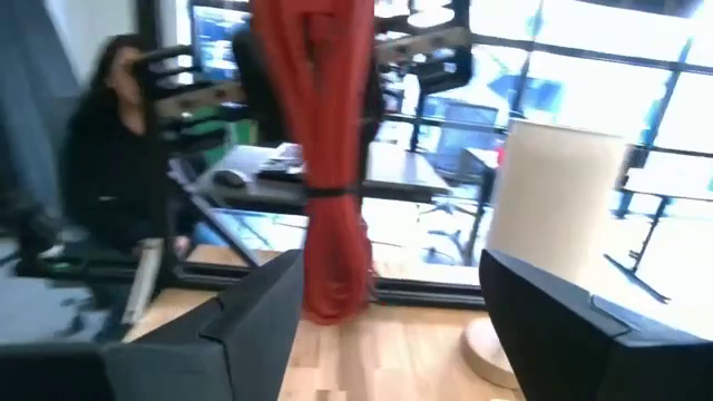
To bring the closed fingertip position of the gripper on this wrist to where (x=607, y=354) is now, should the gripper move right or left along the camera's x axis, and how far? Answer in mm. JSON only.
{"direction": "right", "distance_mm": 30}

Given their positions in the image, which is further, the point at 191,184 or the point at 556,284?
the point at 191,184

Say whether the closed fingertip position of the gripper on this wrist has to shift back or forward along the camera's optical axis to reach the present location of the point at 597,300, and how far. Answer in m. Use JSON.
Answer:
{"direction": "back", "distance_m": 0.037}

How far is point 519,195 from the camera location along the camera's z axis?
515mm

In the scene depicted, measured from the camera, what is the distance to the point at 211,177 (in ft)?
3.720

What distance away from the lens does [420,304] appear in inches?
30.17

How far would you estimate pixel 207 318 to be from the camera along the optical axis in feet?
0.213

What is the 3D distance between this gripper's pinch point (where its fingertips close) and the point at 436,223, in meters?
3.277

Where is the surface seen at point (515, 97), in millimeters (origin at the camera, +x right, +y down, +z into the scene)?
(1535, -1035, 3631)

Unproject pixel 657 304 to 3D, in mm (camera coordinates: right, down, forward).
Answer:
(2114, 750, 2565)

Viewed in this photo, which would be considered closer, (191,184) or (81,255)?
(191,184)

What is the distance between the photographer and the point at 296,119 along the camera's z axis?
5.29 inches

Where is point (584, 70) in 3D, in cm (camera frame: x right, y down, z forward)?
(218.9, -128.1, 354.5)

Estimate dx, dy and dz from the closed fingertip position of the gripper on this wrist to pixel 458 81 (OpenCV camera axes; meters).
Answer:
(0.048, -0.091, 0.112)

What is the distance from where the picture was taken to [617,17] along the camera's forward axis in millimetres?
3388

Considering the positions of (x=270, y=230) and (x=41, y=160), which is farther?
(x=270, y=230)

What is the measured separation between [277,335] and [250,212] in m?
1.058

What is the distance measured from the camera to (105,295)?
0.711 metres

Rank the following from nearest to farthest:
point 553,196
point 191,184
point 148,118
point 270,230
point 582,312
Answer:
point 582,312
point 553,196
point 148,118
point 191,184
point 270,230

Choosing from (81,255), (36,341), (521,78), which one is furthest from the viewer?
(521,78)

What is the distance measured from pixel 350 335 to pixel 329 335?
0.039 metres

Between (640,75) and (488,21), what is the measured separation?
1.636 meters

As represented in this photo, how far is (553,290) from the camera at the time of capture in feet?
0.252

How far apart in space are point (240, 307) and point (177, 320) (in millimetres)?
11

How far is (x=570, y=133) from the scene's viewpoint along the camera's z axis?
1.570 feet

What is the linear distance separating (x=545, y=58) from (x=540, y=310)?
13.440 feet

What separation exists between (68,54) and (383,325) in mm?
3182
